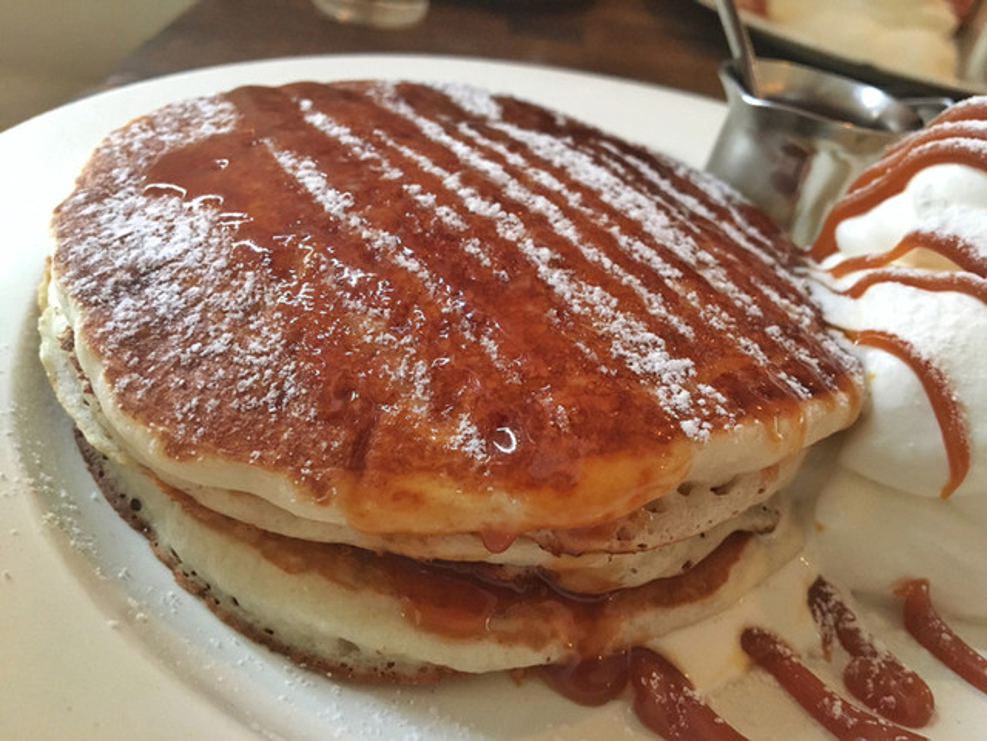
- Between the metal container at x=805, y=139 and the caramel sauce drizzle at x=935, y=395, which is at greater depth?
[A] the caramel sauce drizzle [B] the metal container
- B
